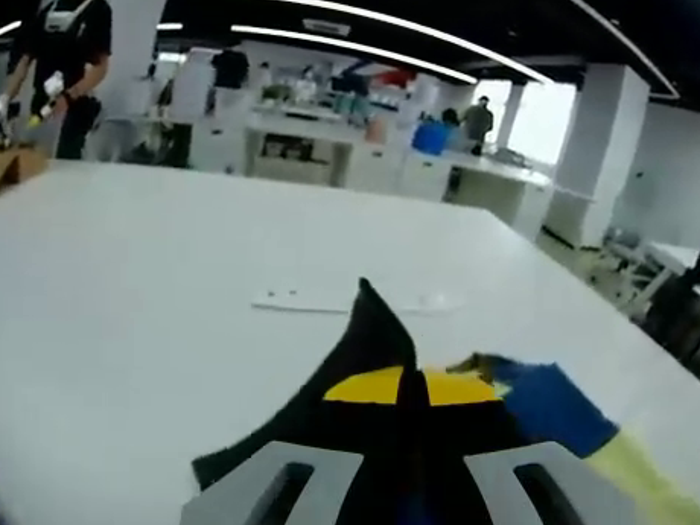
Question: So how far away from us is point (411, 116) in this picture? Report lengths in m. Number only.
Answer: 2.24

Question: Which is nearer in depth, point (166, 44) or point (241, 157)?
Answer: point (241, 157)

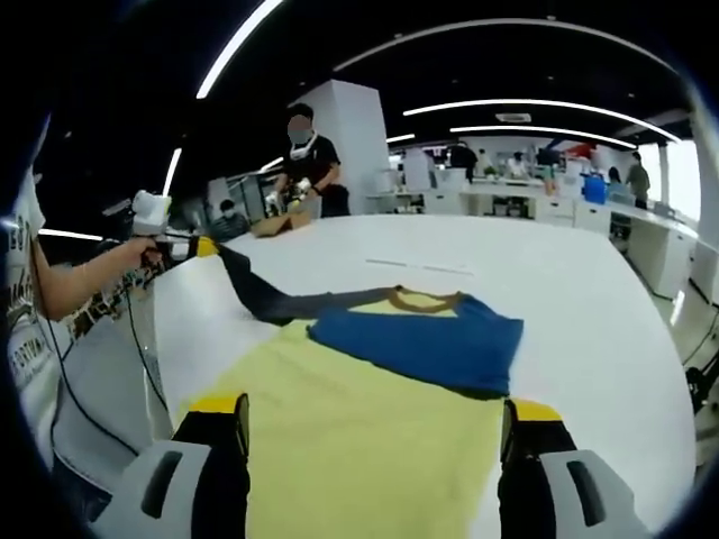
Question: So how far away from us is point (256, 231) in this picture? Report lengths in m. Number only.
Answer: 1.40

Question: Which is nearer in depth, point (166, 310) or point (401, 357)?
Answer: point (401, 357)

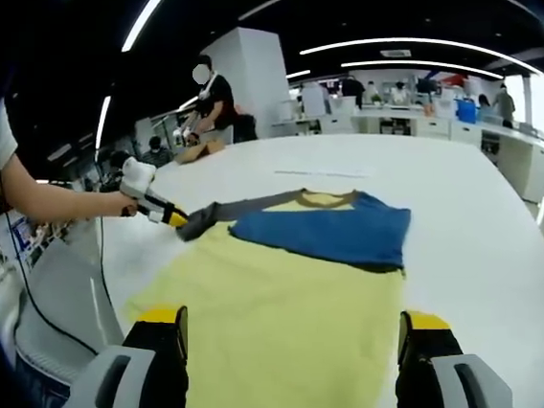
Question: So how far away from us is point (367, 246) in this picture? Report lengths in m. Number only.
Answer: 0.25

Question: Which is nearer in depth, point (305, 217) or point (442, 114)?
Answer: point (305, 217)

